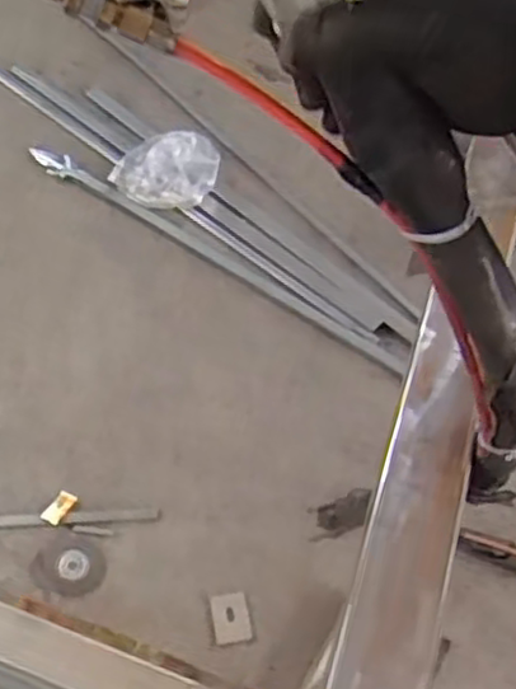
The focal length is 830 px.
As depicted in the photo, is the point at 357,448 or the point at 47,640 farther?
the point at 357,448

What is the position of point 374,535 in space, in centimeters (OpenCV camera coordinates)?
(8.0, 13.3, 59.6)

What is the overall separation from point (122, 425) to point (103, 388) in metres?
0.101

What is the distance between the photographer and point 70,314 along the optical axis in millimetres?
1829

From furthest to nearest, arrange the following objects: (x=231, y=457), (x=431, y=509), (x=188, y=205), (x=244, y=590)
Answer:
(x=188, y=205) > (x=231, y=457) > (x=244, y=590) > (x=431, y=509)

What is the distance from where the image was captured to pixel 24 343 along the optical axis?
5.857 ft

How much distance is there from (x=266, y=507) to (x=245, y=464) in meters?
0.096

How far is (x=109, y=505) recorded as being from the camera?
1578 mm

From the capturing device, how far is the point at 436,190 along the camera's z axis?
44.0 centimetres

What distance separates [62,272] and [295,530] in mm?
797

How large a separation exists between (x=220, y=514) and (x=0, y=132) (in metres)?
1.174

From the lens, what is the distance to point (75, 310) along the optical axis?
183.3 cm

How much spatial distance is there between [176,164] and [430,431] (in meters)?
1.486

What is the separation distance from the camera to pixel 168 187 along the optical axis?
2.002m

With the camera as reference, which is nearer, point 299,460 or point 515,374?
point 515,374

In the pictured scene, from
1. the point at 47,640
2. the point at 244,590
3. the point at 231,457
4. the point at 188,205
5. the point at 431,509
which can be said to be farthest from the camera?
the point at 188,205

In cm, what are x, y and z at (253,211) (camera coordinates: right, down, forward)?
(-1.1, -31.6, 196.2)

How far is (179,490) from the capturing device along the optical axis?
1.611 metres

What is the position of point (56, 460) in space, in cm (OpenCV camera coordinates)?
(-40.2, 23.1, 164.7)

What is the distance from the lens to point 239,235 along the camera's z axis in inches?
76.89

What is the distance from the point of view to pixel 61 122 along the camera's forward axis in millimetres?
2164

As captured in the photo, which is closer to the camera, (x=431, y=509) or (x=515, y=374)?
(x=515, y=374)

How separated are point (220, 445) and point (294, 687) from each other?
1.499ft
